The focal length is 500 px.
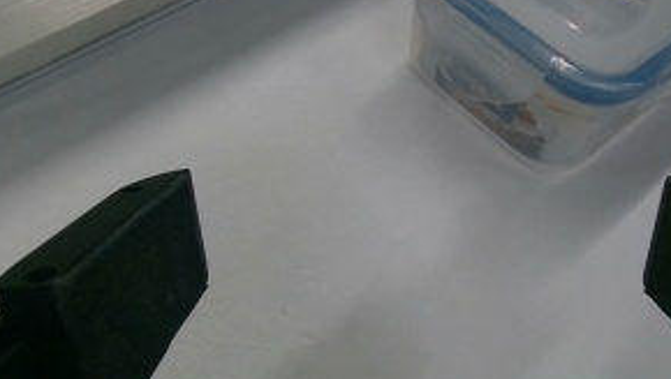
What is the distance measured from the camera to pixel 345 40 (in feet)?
0.701

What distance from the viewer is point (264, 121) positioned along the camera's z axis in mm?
190

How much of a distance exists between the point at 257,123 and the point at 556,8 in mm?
108

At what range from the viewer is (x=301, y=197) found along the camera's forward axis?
17.2 cm

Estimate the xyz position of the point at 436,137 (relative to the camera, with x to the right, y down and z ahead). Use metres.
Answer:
(0.038, -0.019, 0.184)

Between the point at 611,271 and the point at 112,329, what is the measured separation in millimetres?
144

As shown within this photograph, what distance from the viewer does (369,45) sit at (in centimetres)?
21.2

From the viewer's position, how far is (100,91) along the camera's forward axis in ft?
0.656

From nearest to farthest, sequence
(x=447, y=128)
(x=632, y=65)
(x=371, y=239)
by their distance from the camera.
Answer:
(x=632, y=65)
(x=371, y=239)
(x=447, y=128)

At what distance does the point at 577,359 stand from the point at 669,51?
0.308 feet

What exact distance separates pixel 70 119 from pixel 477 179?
5.81 inches

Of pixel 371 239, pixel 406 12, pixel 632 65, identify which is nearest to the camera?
pixel 632 65

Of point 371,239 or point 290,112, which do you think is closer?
point 371,239

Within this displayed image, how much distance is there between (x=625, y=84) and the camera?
0.132 metres

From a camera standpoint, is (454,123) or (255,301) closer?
(255,301)

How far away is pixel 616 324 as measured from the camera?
142mm

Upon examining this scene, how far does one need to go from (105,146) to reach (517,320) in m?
0.150

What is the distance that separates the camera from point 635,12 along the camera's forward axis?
144 mm

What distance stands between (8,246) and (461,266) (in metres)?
0.140

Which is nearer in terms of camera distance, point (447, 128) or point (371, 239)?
point (371, 239)

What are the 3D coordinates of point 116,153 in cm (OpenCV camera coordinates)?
(-7.5, -1.2, 18.4)

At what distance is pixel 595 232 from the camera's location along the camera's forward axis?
16.0 centimetres

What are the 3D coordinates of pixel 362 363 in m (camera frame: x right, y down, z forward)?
(0.008, 0.049, 0.140)
